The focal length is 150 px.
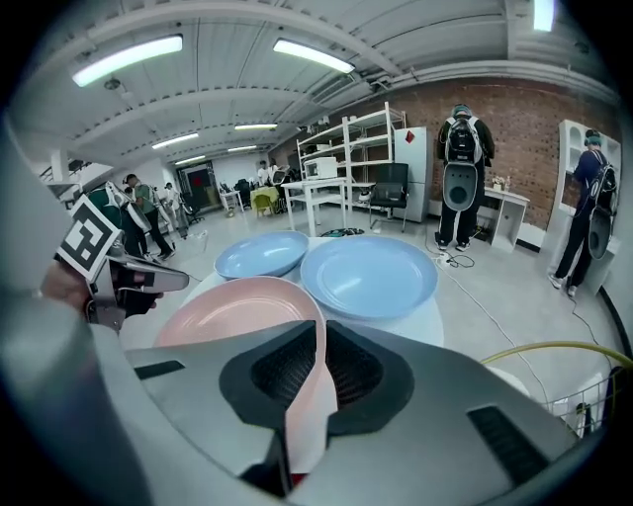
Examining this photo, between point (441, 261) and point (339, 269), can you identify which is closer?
point (339, 269)

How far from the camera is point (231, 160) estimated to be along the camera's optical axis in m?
5.196

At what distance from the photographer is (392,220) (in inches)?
93.25

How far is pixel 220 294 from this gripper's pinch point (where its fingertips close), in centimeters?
21.5

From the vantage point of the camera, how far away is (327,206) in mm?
3860

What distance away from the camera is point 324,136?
323.2cm

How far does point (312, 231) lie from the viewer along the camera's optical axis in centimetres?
175.2

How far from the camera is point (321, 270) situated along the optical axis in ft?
1.009

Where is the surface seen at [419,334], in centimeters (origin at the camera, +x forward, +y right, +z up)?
(16.1, 13.3, -11.4)

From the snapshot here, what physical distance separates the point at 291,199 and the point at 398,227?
1644 mm

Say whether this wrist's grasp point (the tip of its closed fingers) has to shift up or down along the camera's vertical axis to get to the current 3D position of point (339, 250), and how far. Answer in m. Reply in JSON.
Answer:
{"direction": "up", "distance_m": 0.049}

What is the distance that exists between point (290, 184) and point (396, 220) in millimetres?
1802

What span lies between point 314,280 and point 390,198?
1996 millimetres

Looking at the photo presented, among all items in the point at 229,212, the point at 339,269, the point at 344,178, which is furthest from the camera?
the point at 229,212

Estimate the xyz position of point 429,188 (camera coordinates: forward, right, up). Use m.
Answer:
(2.056, 1.830, 1.002)

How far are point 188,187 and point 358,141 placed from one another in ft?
21.245

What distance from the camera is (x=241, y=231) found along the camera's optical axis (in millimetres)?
2772

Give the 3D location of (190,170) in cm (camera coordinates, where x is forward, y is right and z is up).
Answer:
(459.9, -525.0, 320.3)

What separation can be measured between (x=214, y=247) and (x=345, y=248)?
2.646 m

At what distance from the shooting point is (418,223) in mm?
2164

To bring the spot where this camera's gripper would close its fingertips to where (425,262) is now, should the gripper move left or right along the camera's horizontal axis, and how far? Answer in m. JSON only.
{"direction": "right", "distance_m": 0.203}

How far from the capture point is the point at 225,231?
2964 mm

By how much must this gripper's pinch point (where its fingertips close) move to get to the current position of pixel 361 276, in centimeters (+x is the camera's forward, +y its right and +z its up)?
(17.8, 9.0, -0.1)

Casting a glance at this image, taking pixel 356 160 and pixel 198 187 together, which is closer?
pixel 356 160

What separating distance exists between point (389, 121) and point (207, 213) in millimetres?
6811

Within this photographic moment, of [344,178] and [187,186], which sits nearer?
[344,178]

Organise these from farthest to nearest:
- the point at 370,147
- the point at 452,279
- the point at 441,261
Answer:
the point at 370,147
the point at 441,261
the point at 452,279
